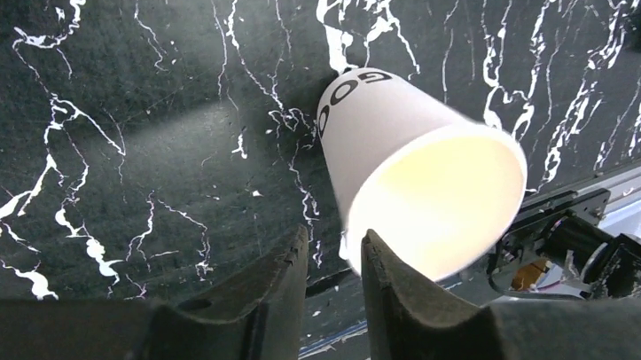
Determine how far the end effector tips are from the white paper cup. Measure in cm. Round it.
Answer: The fingertips are 9 cm from the white paper cup.
